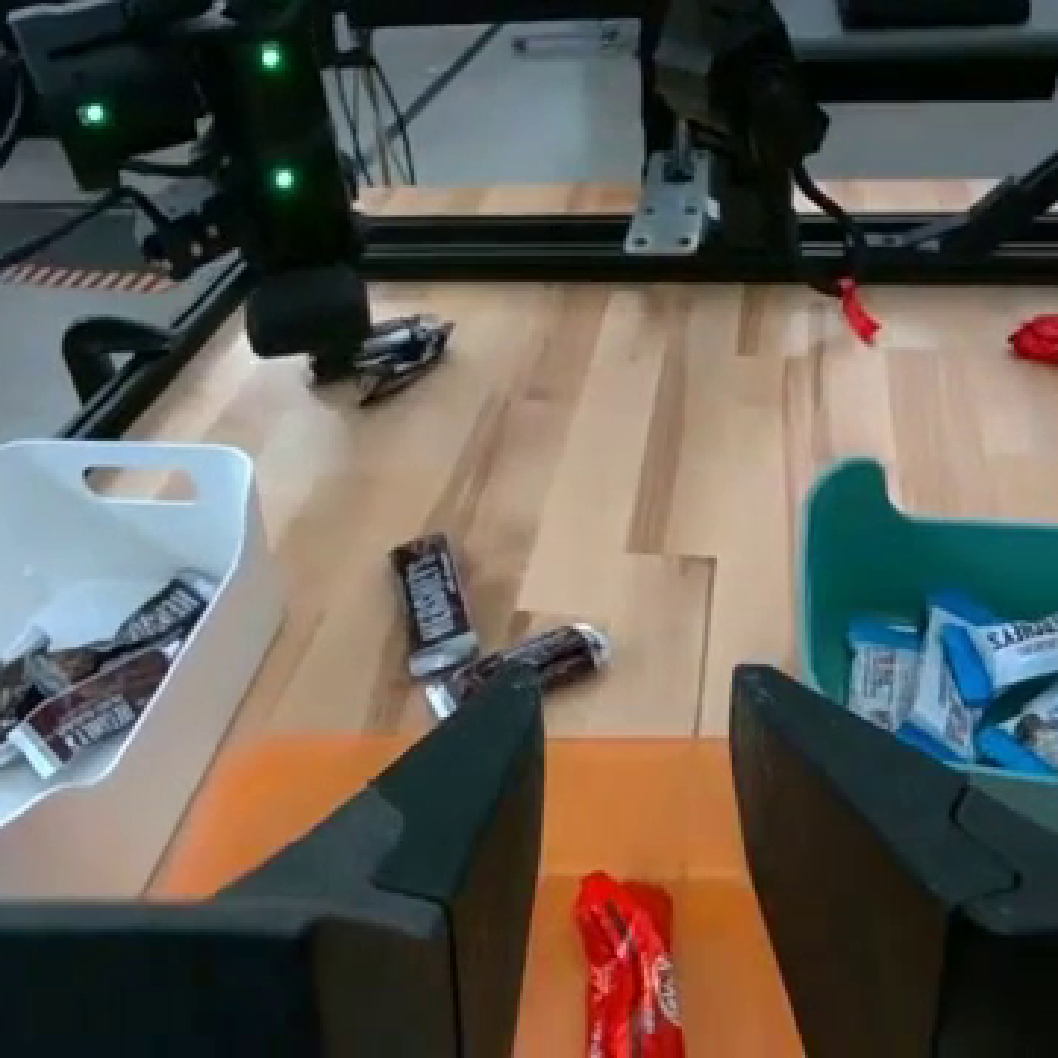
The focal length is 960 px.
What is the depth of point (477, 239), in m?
0.707
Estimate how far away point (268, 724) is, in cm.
39.3
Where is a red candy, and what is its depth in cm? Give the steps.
Location: (624, 909)
Edge pixels: (588, 969), (670, 962)
Span in the image = sqrt((670 - 588)^2 + (969 - 962)^2) = 82 px
Actual span: about 2.6 cm
Distance from the camera = focal length * actual span / span in the image = 960 * 2.6 / 82 = 30.4 cm
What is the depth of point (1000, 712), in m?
0.358
